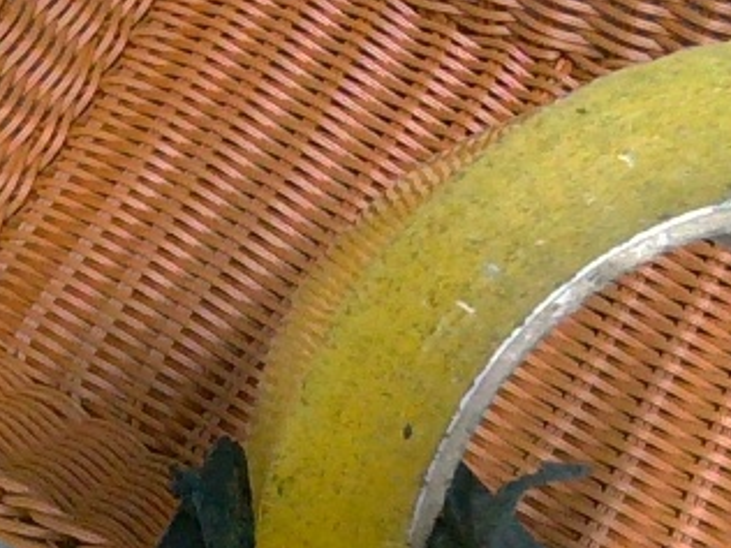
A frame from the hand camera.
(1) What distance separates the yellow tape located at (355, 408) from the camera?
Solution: The yellow tape located at (355, 408) sits about 8.6 cm away.
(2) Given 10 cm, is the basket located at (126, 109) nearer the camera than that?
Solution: No
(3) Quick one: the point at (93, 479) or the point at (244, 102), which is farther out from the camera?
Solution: The point at (244, 102) is farther.
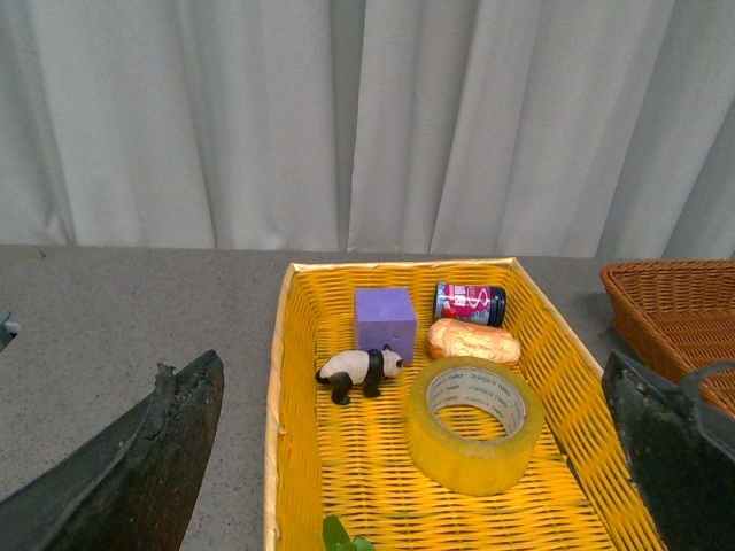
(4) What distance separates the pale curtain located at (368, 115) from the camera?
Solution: The pale curtain located at (368, 115) sits about 56.4 cm away.
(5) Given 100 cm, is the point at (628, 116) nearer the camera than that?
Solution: Yes
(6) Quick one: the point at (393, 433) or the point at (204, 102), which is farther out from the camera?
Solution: The point at (204, 102) is farther.
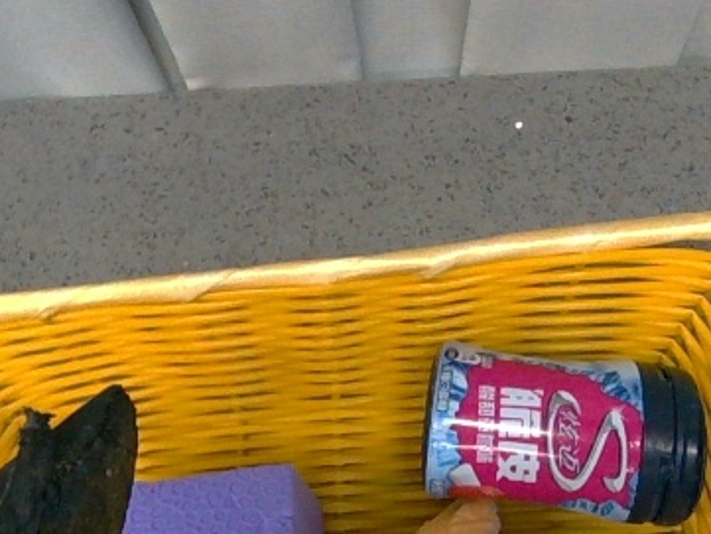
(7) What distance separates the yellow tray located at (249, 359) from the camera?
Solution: The yellow tray located at (249, 359) sits about 26.3 cm away.
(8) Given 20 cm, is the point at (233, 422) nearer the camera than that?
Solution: No
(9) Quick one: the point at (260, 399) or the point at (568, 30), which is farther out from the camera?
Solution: The point at (568, 30) is farther.
